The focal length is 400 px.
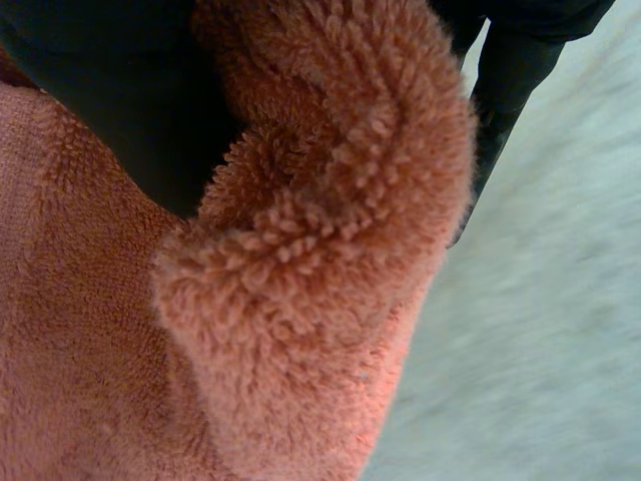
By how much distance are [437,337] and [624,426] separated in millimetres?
223

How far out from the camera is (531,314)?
508 mm

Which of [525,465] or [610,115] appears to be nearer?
[525,465]

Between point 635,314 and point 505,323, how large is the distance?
0.488 feet

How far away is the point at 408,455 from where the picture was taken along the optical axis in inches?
19.61

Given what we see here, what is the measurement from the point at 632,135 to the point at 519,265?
240 millimetres

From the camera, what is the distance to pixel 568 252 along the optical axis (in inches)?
20.38

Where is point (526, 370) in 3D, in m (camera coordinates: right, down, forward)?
(0.263, 0.167, 0.491)

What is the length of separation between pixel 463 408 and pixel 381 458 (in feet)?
0.405

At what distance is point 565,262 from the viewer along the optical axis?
1.690 ft

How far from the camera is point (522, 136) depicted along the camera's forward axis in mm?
580

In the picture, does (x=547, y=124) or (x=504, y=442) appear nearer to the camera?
(x=504, y=442)

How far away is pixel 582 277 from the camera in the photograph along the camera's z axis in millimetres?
505

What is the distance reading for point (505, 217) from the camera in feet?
1.813

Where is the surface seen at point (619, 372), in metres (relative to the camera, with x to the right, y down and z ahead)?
(0.360, 0.161, 0.465)

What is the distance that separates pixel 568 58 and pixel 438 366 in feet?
1.646

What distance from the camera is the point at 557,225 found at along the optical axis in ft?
1.742

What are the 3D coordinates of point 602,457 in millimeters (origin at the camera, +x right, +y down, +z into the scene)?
(325, 251, 446)

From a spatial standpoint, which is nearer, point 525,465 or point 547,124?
point 525,465

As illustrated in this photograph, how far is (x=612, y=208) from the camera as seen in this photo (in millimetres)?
519

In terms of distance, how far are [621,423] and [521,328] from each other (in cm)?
14.2
